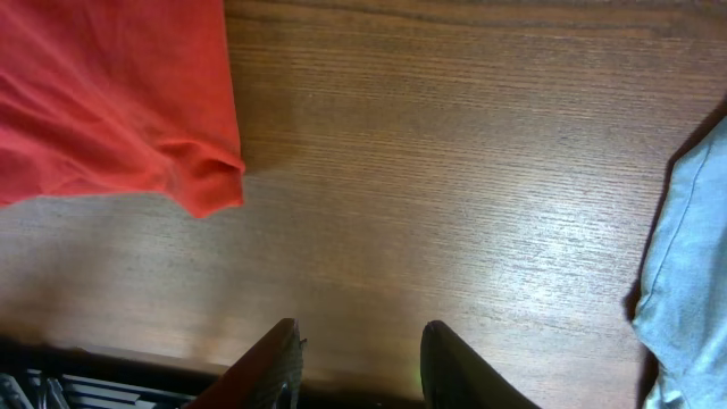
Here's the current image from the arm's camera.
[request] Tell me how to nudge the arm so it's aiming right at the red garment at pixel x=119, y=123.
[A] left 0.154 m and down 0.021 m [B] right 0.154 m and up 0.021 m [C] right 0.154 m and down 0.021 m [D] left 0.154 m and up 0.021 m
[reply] [D]
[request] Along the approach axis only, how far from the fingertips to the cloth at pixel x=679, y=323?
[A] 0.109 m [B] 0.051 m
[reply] [A]
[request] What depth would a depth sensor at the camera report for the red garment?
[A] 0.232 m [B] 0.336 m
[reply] [A]
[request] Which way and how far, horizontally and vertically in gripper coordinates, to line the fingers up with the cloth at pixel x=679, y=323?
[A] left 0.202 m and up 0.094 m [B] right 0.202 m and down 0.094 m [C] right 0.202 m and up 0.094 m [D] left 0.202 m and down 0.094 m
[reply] [B]
